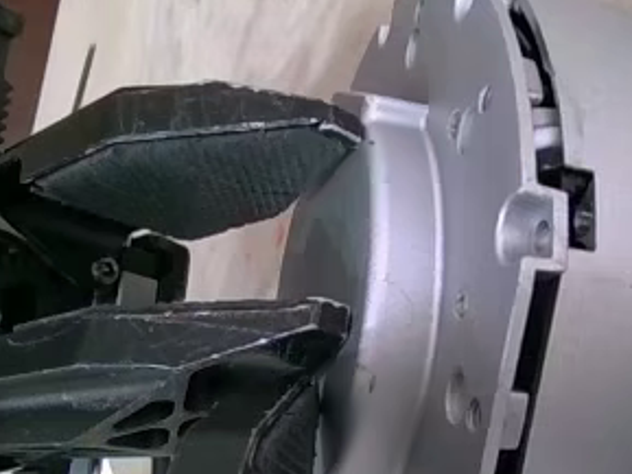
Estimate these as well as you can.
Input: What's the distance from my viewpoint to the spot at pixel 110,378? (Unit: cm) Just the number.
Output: 9.9
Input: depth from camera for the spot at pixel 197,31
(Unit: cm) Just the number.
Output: 32.8
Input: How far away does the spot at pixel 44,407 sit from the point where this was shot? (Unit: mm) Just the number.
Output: 112
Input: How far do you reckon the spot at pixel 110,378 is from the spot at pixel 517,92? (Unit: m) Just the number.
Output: 0.054
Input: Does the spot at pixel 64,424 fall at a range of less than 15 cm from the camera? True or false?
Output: True.
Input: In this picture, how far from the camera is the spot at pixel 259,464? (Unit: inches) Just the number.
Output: 3.2
